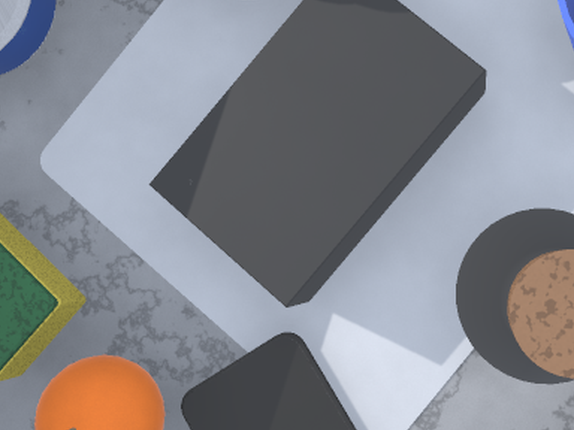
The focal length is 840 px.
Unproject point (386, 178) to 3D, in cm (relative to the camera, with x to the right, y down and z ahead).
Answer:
(4.6, -1.7, 38.1)

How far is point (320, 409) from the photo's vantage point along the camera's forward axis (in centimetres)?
43.0

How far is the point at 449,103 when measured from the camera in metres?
0.377

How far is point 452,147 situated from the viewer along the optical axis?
1.410 feet

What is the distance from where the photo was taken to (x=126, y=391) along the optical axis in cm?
41.5

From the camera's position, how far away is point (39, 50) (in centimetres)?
48.5

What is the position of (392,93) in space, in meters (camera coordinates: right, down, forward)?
(0.049, -0.056, 0.383)

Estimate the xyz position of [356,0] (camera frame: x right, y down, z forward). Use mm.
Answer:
(33, -100, 389)

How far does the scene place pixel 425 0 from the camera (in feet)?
1.432

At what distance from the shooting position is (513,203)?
42.1cm

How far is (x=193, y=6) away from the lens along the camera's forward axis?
465 millimetres

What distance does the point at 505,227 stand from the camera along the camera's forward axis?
27.8 centimetres
